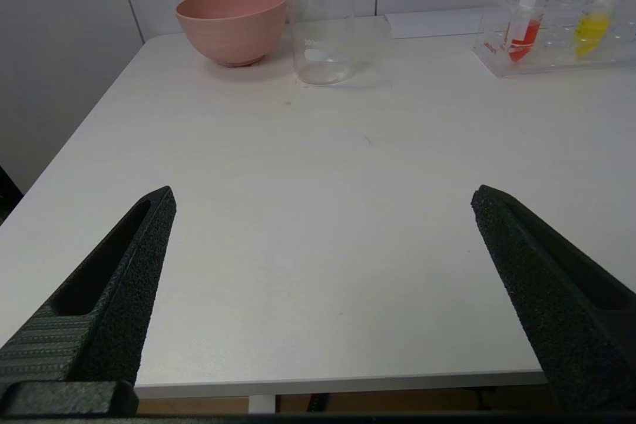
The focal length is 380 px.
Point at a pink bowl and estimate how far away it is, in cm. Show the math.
Pixel: (233, 28)
Edges: (185, 33), (281, 33)
Apparent size = 281 - 185 = 96 px
Physical size ≈ 12.3 cm
Distance from the camera = focal length * physical size / apparent size = 380 * 12.3 / 96 = 48.7 cm
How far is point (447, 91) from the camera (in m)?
0.412
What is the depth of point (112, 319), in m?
0.077
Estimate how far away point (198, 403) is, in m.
0.220
